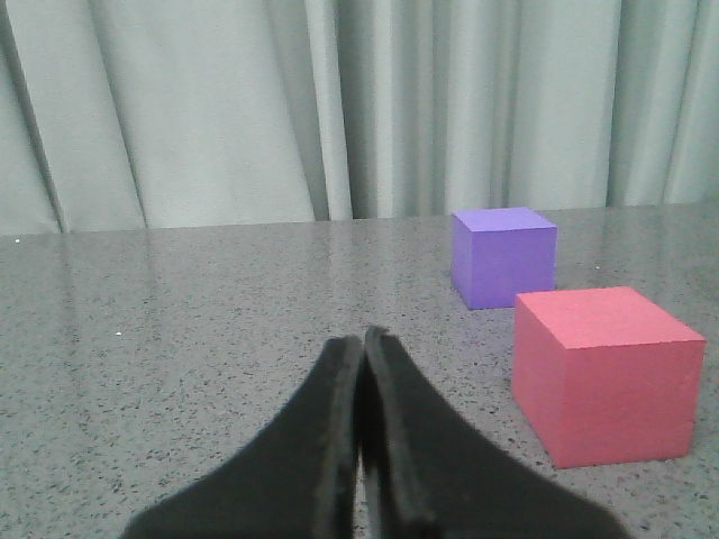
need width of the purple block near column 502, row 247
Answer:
I'd say 7.6 centimeters.
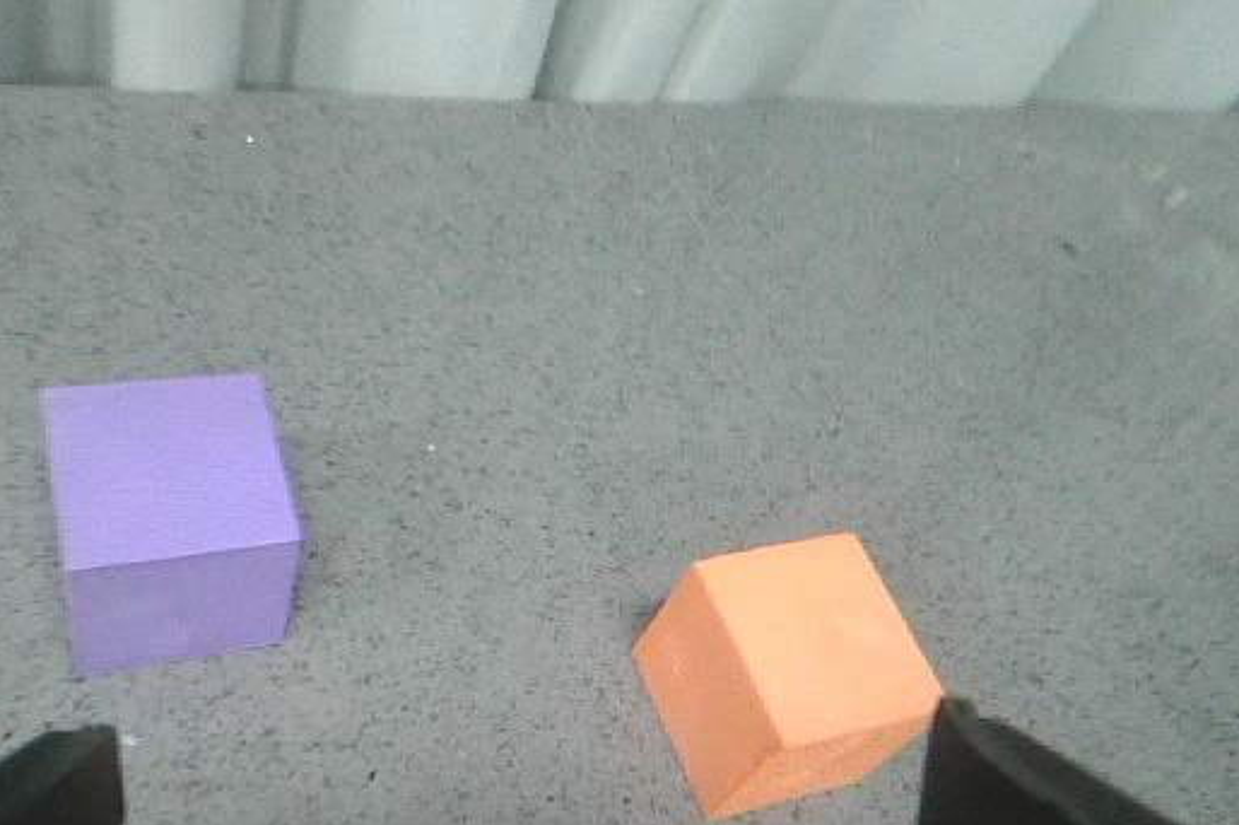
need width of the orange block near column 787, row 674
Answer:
I'd say 8.1 centimeters.
